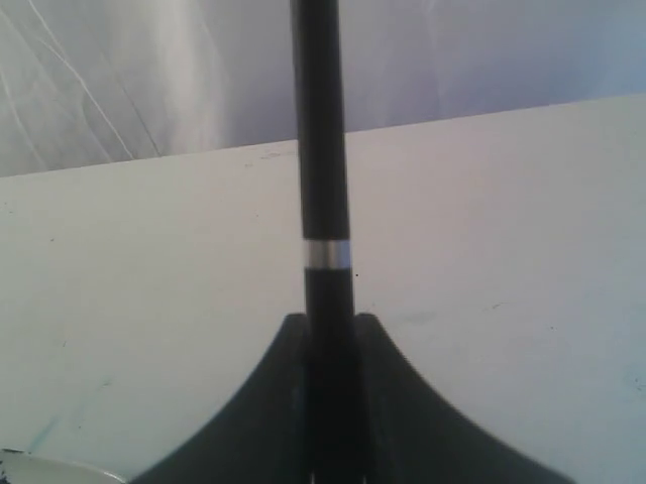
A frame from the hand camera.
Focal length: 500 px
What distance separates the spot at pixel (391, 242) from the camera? ~42.7 centimeters.
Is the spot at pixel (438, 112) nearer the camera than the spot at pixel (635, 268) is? No.
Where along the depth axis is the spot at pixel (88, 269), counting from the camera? ~49.8 centimeters.
